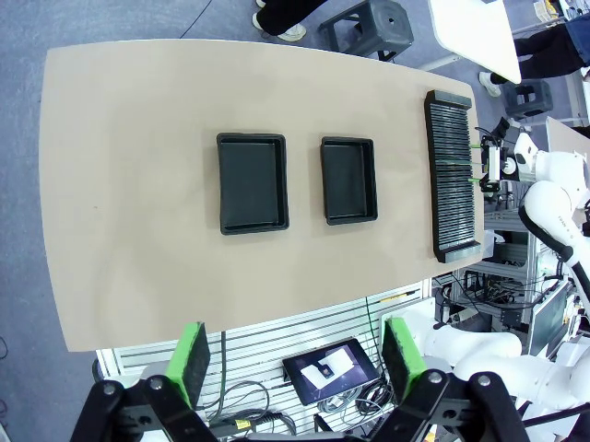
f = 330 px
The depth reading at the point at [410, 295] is 1046 millimetres.
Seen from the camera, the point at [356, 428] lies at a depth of 1011 millimetres.
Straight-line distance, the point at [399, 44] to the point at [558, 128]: 981 millimetres.
